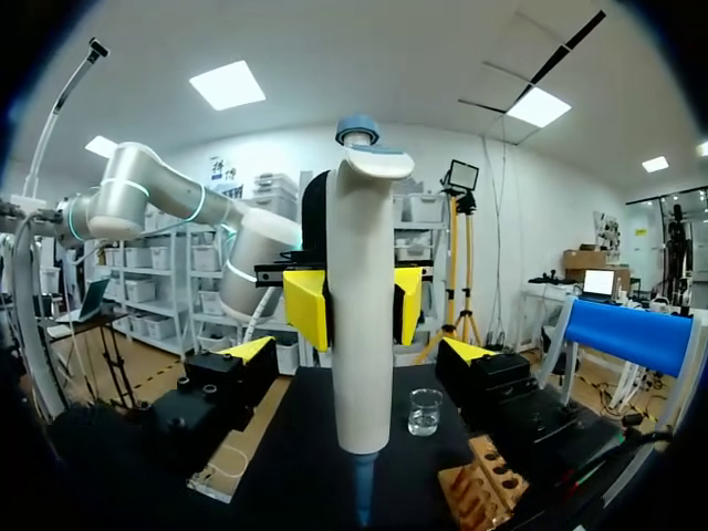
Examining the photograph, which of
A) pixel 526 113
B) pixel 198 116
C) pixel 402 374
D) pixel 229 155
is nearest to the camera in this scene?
pixel 402 374

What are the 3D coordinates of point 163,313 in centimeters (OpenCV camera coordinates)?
(-206.7, 58.7, 177.2)

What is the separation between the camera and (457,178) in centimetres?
158.1

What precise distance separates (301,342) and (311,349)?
0.101 metres

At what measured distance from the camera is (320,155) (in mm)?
2339

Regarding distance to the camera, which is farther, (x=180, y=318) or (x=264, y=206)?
(x=180, y=318)

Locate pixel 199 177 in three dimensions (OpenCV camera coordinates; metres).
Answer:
(-2.023, -1.025, 2.341)

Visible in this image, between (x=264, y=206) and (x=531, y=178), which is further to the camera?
(x=531, y=178)

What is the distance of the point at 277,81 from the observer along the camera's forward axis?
60.88 inches

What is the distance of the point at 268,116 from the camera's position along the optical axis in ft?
6.903

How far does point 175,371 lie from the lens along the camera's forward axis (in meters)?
1.538

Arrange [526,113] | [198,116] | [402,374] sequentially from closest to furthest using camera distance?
[402,374] < [526,113] < [198,116]

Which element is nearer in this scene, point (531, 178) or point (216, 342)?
point (216, 342)

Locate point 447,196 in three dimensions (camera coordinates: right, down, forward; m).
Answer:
(0.712, -0.496, 1.736)

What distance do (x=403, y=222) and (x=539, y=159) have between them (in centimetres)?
253.9

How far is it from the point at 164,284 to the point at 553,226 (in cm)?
527.7

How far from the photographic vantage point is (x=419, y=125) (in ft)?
7.700

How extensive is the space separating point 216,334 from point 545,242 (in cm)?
410.7

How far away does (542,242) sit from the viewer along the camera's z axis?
7.699 ft

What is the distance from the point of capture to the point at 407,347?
201.5 centimetres

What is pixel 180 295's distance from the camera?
2.081m

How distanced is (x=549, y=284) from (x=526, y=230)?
3.087 ft

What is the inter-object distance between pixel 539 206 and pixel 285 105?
3.277m
